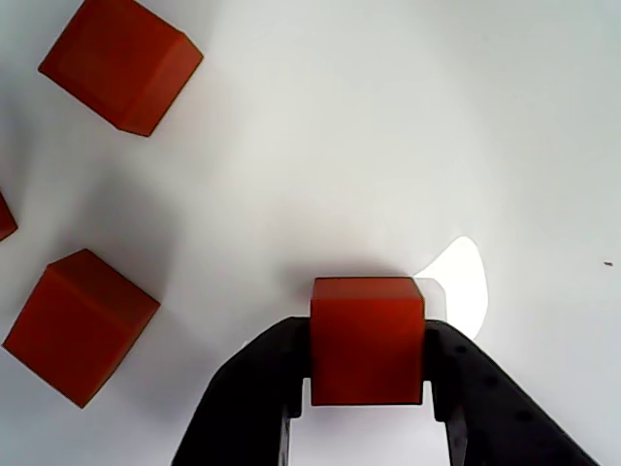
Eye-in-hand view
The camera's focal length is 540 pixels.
Q: Compute the norm of the vector from the point at 513,179 to the point at 337,144. Report lengths in cm. Leave out the unit.
A: 4.1
Q: Compute the norm of the vector from the point at 244,225 to the point at 26,139. Report lengths in cm. Leave out the unit.
A: 6.1
Q: Compute the norm of the vector from the point at 307,89 to the point at 393,218. Report lengths in cm. Leave out the unit.
A: 3.4
Q: does the point at 393,218 exceed 20 cm in distance from the camera
True or false?
A: False
